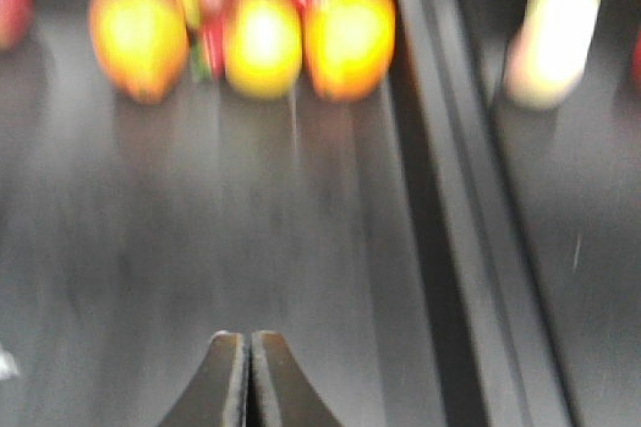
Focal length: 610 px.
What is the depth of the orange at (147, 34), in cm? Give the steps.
True span ~ 9.0 cm
Opposite edges: (94, 46), (185, 27)
Span in the image = sqrt((185 - 94)**2 + (46 - 27)**2) = 93 px
Depth = focal length * true span / span in the image = 610 * 9.0 / 93 = 59.0 cm
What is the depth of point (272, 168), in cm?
58.5
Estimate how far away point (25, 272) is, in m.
0.50
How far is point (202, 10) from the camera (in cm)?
64.3
